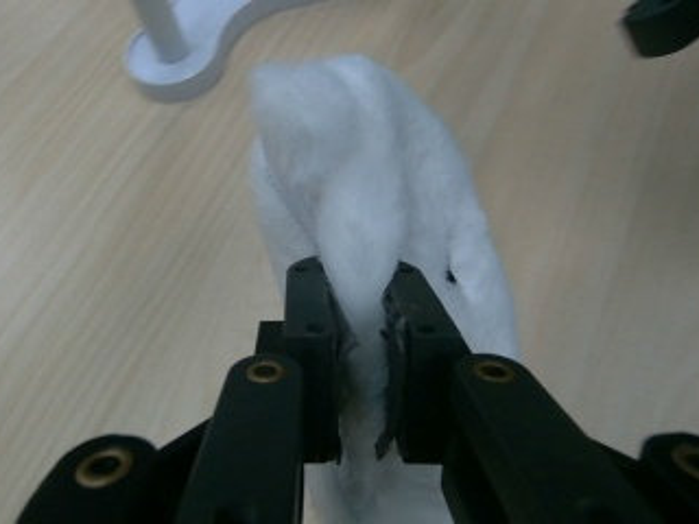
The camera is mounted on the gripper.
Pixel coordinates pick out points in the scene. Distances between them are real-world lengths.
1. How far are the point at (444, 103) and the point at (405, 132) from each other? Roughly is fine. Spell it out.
five inches
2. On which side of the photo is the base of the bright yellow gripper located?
The bottom, but the gripper is black.
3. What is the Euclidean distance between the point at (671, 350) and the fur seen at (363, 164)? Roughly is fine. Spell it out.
seven inches
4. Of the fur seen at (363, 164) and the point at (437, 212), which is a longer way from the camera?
the point at (437, 212)
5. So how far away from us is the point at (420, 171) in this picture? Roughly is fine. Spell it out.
six inches
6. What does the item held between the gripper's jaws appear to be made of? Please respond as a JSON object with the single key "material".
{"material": "soft, fuzzy fabric"}
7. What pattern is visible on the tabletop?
Streaked wood grain
